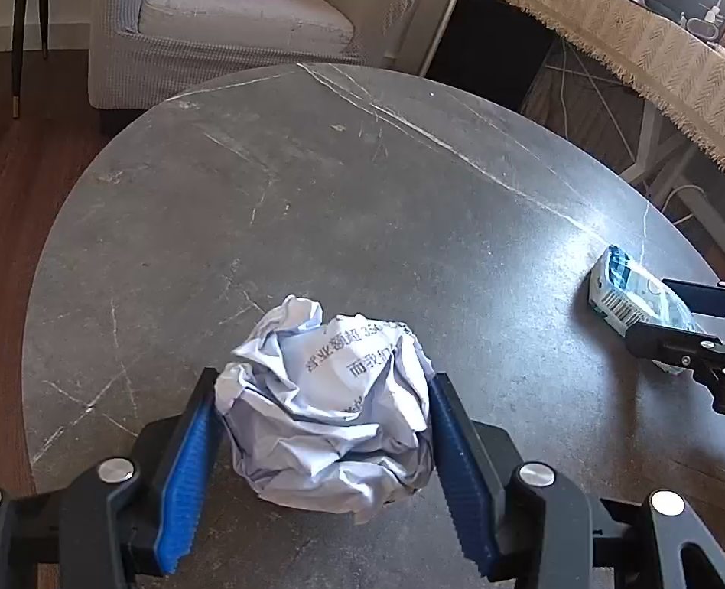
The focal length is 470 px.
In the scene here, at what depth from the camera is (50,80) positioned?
105.3 centimetres

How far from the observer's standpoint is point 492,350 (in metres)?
0.188

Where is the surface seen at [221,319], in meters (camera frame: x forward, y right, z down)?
(0.154, -0.047, 0.009)

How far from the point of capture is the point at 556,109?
1.545 metres

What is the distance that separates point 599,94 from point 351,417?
1.660m

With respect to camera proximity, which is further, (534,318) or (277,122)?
(277,122)

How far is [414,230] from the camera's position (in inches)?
8.80

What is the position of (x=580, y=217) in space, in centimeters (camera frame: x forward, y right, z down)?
(30.2, 15.4, -5.1)

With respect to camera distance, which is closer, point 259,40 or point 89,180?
point 89,180

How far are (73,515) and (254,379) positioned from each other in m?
0.052

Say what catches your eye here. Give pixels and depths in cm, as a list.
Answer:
- long cloth-covered desk (673, 62): 72.2 cm
- round grey stone table (329, 184): 22.5 cm
- pack (631, 295): 22.2 cm

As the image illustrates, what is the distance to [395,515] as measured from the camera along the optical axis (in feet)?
0.425

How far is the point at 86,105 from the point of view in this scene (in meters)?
1.024

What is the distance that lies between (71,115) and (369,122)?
1084 mm

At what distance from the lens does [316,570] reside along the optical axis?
0.366 feet

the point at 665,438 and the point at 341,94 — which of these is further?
the point at 341,94

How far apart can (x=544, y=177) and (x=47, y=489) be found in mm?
343

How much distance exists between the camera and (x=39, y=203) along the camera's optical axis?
0.775 meters
